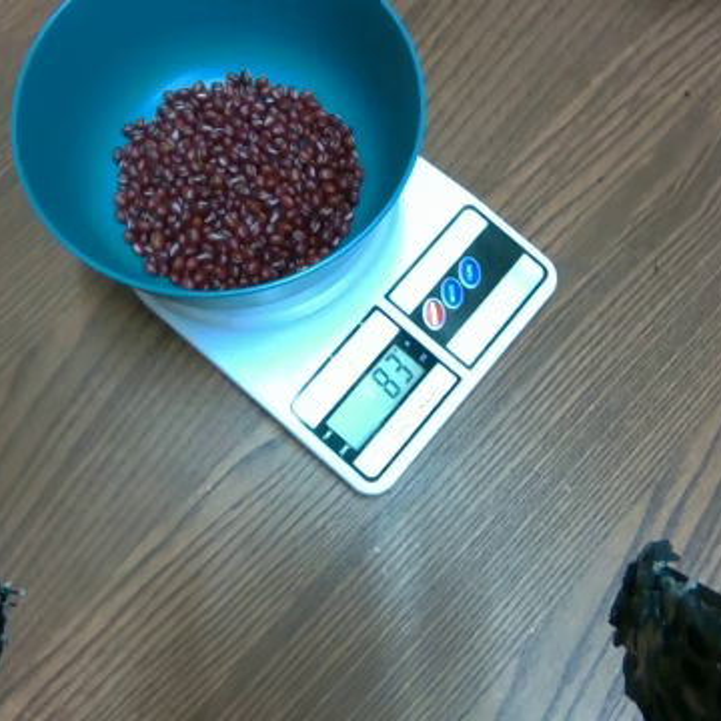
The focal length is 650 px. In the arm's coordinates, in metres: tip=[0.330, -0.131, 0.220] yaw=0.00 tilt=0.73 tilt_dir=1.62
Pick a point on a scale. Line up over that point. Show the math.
Scale: pixel (479, 271)
Going straight down, the gripper lands at: (337, 560)
Gap right in the image ≈ 0.072 m
Gap up in the image ≈ 0.140 m
Image right, in the arm's axes = (cos(yaw), sin(yaw)) = (cos(0.00), sin(0.00)) = (1.000, 0.000)
Image up, in the arm's axes = (-sin(yaw), cos(yaw)) = (0.000, 1.000)
Move = gap right × image right + gap up × image up = 0.072 × (1.000, 0.000) + 0.140 × (0.000, 1.000) = (0.072, 0.140) m
Target = tip + move = (0.330, -0.131) + (0.072, 0.140) = (0.402, 0.009) m
Distance to move = √(0.072² + 0.140²) = 0.157 m
Lined up before the move (within 0.02 m)? 0.157 ≥ 0.02, so no
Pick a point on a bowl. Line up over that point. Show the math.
Bowl: pixel (77, 121)
Going straight down, the gripper lands at: (337, 560)
Gap right in the image ≈ -0.117 m
Gap up in the image ≈ 0.192 m
Image right, in the arm's axes = (cos(yaw), sin(yaw)) = (cos(0.00), sin(0.00)) = (1.000, 0.000)
Image up, in the arm's axes = (-sin(yaw), cos(yaw)) = (0.000, 1.000)
Move = gap right × image right + gap up × image up = -0.117 × (1.000, 0.000) + 0.192 × (0.000, 1.000) = (-0.117, 0.192) m
Target = tip + move = (0.330, -0.131) + (-0.117, 0.192) = (0.213, 0.061) m
Distance to move = √((-0.117)² + 0.192²) = 0.225 m
Lined up before the move (within 0.02 m)? 0.225 ≥ 0.02, so no
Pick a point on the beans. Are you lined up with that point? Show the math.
Beans: pixel (237, 181)
Going straight down, the gripper lands at: (337, 560)
Gap right in the image ≈ -0.046 m
Gap up in the image ≈ 0.173 m
Image right, in the arm's axes = (cos(yaw), sin(yaw)) = (cos(0.00), sin(0.00)) = (1.000, 0.000)
Image up, in the arm's axes = (-sin(yaw), cos(yaw)) = (0.000, 1.000)
Move = gap right × image right + gap up × image up = -0.046 × (1.000, 0.000) + 0.173 × (0.000, 1.000) = (-0.046, 0.173) m
Target = tip + move = (0.330, -0.131) + (-0.046, 0.173) = (0.284, 0.042) m
Distance to move = √((-0.046)² + 0.173²) = 0.179 m
Lined up (within 0.02 m)? 0.179 ≥ 0.02, so no
